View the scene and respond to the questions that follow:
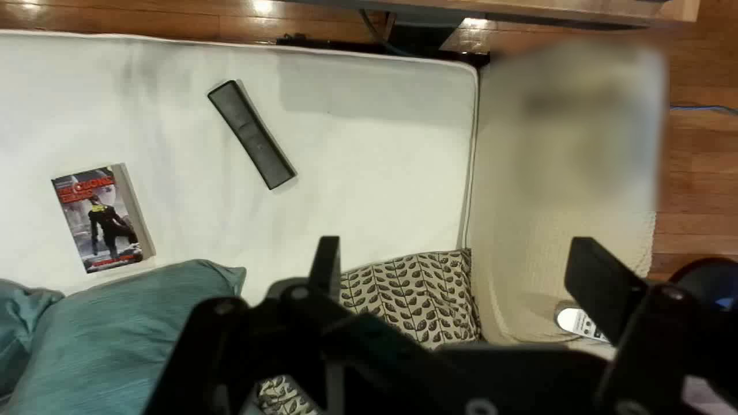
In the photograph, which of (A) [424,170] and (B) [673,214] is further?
(B) [673,214]

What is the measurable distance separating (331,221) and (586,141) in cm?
43.9

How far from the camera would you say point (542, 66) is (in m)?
0.63

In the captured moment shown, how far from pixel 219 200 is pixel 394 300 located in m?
0.36

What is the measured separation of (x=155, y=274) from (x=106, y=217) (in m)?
0.13

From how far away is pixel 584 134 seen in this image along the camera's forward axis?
0.60 meters

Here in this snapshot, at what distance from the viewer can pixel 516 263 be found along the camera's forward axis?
2.227ft

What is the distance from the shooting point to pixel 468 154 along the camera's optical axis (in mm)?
787

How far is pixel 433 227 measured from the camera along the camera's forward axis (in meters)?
0.81

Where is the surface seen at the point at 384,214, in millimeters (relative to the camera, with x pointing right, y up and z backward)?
(23, -9, -795)

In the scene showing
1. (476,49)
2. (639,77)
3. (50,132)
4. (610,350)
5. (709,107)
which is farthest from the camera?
(709,107)

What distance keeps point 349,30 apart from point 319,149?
0.23m

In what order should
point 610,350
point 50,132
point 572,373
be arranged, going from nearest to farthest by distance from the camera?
point 572,373
point 610,350
point 50,132

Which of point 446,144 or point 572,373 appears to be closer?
point 572,373

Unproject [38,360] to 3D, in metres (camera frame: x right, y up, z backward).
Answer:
(-0.518, -0.236, -0.659)

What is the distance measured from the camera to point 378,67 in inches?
29.51

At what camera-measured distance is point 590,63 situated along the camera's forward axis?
594 mm

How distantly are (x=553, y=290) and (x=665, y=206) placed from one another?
2.850ft

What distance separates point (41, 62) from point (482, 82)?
735 millimetres

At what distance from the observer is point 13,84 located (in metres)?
0.68

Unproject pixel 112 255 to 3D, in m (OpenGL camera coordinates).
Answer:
(-0.459, -0.083, -0.750)

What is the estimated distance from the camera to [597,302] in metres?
0.14

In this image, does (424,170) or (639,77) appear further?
(424,170)
